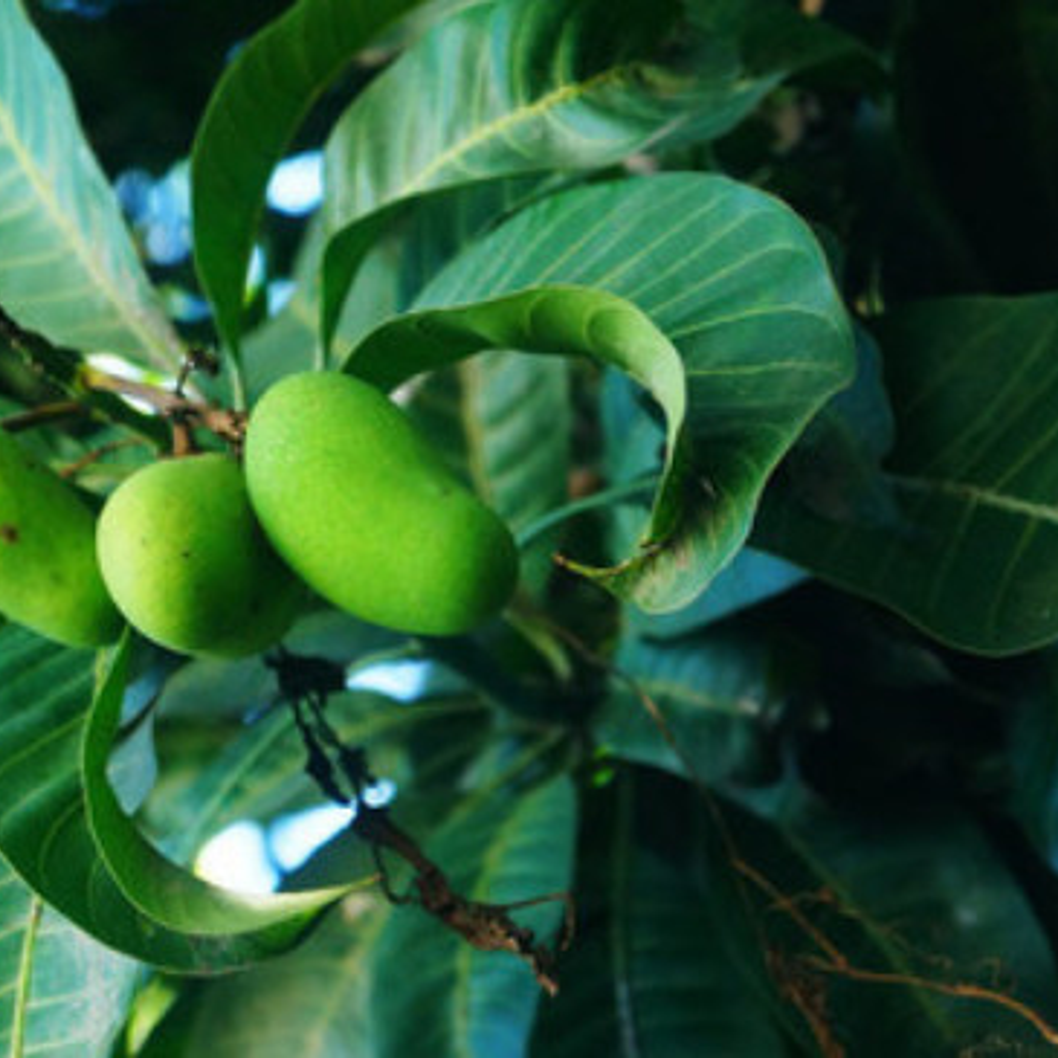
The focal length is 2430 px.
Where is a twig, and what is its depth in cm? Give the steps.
Location: (395, 839)
Edges: (268, 659), (549, 992)
Size in pixels = sqrt((549 - 268)^2 + (992 - 659)^2) = 436 px
Actual size: about 14.0 cm
Depth = focal length * actual size / size in pixels = 2430 * 14.0 / 436 = 78.0 cm
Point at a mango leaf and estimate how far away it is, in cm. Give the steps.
Location: (694, 302)
Edges: (473, 244), (804, 424)
Size in pixels = sqrt((804 - 473)^2 + (424 - 244)^2) = 377 px
Actual size: about 10.9 cm
Depth = focal length * actual size / size in pixels = 2430 * 10.9 / 377 = 70.3 cm
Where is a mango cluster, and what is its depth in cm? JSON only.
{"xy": [195, 529], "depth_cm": 68.3}
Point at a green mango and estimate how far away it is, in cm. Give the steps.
Location: (372, 508)
Edges: (259, 401), (485, 618)
Size in pixels = sqrt((485 - 259)^2 + (618 - 401)^2) = 313 px
Actual size: about 8.6 cm
Depth = focal length * actual size / size in pixels = 2430 * 8.6 / 313 = 66.8 cm
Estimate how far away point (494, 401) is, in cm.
102.2
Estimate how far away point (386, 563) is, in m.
0.663
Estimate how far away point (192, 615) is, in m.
0.687
